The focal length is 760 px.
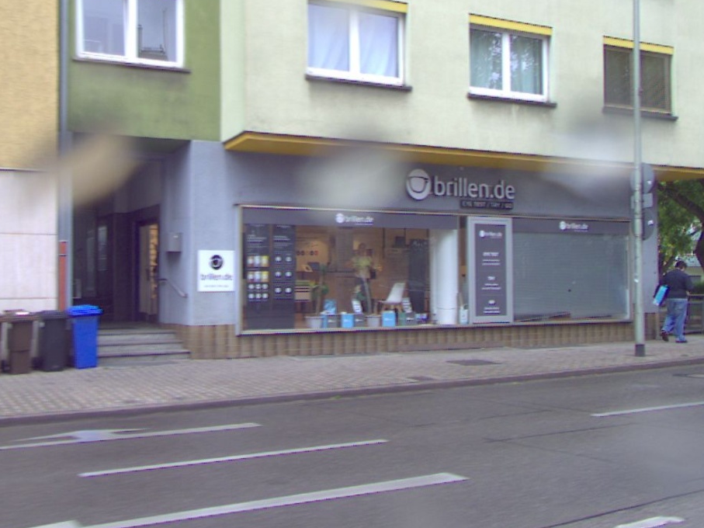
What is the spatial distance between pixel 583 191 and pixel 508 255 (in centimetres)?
265

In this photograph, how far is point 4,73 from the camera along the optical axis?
11.5 meters

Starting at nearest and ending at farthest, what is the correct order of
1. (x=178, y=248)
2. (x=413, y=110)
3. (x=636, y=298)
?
(x=178, y=248) → (x=413, y=110) → (x=636, y=298)

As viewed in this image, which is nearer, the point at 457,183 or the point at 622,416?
the point at 622,416

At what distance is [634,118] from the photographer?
59.3 feet

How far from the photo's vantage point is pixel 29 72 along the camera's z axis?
1175 centimetres

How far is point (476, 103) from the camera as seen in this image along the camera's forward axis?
15621mm

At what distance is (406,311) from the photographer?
1590cm

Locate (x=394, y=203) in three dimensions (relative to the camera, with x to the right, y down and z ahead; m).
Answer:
(0.81, -1.18, 15.73)

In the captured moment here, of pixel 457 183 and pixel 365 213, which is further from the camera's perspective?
pixel 457 183

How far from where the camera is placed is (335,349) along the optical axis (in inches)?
567

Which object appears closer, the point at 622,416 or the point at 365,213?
the point at 622,416

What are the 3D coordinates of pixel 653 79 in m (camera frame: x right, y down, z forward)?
(6.69, -4.04, 18.85)

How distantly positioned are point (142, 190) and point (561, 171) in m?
9.41

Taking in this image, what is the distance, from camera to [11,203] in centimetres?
1159

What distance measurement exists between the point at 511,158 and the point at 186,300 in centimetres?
764

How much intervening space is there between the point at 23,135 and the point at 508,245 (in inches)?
414

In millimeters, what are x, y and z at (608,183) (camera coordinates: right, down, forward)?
(5773, -1801, 19024)

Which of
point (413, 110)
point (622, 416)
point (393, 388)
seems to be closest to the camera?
point (622, 416)

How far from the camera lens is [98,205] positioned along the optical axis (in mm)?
17826

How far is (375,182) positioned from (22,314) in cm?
743

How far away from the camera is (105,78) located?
12492 mm

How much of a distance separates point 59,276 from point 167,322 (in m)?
2.42
